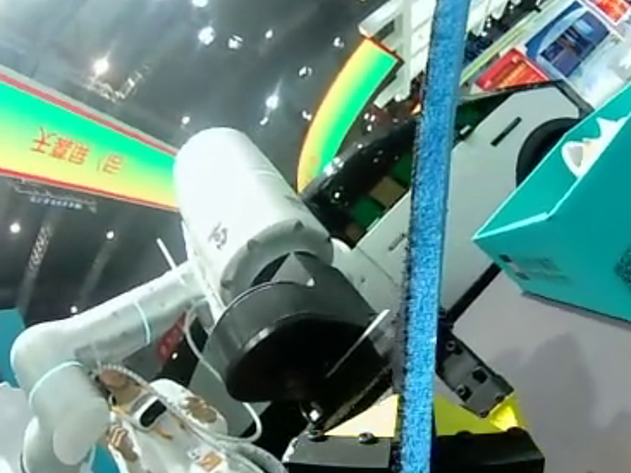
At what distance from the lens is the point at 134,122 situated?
18.212 feet

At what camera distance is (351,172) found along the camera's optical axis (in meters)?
2.751

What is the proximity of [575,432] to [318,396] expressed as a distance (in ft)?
0.690

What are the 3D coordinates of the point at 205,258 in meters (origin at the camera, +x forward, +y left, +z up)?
(0.269, 0.084, -0.015)

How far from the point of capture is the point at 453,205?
2.440 m

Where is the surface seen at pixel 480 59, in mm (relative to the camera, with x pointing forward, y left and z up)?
(6467, -3197, 3837)

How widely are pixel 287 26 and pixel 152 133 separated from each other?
3.062 meters

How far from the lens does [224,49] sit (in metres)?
5.663

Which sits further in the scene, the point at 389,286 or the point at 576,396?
the point at 389,286

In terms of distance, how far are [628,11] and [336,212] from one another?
21.234 feet

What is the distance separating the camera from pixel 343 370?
0.659 feet

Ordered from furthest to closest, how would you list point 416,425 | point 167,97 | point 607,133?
point 167,97, point 607,133, point 416,425

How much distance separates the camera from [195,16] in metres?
4.960

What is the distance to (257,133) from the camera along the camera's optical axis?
715.1 centimetres

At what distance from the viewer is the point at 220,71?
5.956 m

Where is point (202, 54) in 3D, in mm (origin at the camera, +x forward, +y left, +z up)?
(5497, 2111, 3051)

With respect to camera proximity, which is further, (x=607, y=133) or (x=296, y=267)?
(x=607, y=133)

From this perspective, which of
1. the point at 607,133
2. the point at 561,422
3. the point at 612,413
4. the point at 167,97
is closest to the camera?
the point at 612,413

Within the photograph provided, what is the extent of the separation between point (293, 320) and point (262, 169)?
0.554 feet

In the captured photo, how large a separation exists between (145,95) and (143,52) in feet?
2.397

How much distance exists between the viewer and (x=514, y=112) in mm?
2364

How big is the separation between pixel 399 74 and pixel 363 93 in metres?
0.894

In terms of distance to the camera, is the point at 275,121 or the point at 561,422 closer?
the point at 561,422
